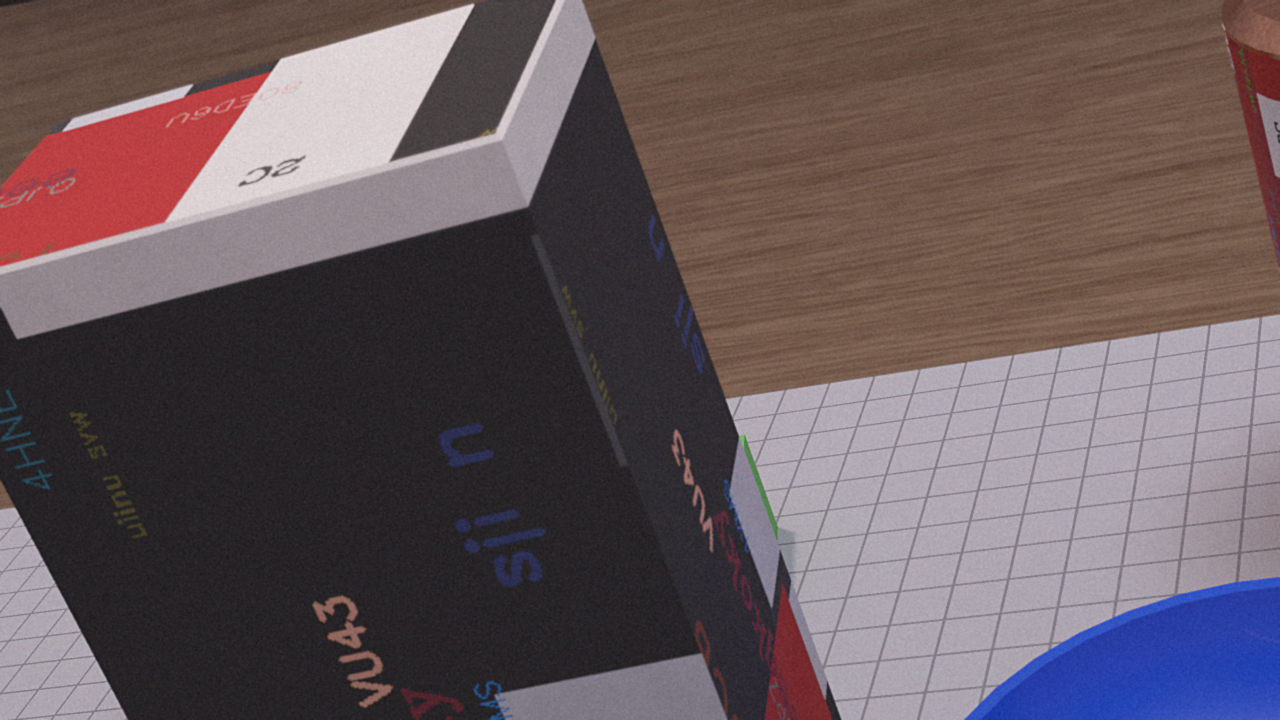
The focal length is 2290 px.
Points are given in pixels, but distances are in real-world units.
The segment joining the spot at column 732, row 403 and the spot at column 397, row 324 has a length of 0.263 meters.
The real-world distance between the spot at column 711, row 346 and the spot at column 36, row 277 is approximately 2.233 meters.
Between the spot at column 310, row 400 and the spot at column 667, row 229, the distance is 2.561 meters.
